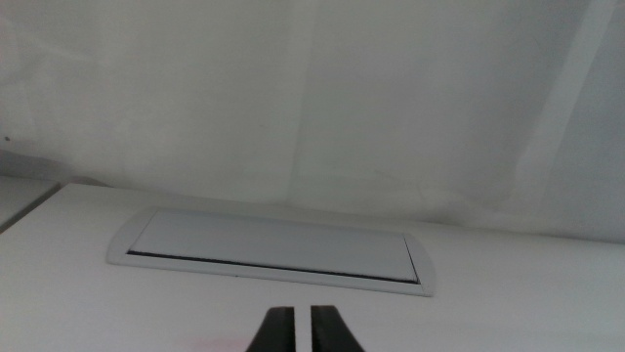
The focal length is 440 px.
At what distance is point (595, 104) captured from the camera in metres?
0.51

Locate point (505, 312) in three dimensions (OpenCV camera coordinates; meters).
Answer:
(0.178, 0.127, 0.420)

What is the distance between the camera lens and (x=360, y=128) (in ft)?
1.72

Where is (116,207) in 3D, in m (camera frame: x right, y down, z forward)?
(-0.235, 0.034, 0.521)

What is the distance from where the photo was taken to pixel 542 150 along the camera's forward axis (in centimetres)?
53.5

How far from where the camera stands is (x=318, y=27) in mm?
467

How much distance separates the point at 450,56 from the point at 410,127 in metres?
0.09

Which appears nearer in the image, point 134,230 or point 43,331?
point 43,331

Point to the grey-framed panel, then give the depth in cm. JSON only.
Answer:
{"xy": [274, 253], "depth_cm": 46.8}

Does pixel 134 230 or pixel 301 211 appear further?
pixel 301 211

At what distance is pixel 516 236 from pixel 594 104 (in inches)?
7.03

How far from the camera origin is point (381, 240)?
51.2 cm

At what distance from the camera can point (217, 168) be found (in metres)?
0.56

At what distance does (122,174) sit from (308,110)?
258 mm

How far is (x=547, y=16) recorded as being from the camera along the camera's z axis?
1.498 feet

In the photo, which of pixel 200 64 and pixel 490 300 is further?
pixel 200 64

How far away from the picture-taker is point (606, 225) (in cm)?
58.3

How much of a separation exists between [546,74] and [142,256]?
1.534ft
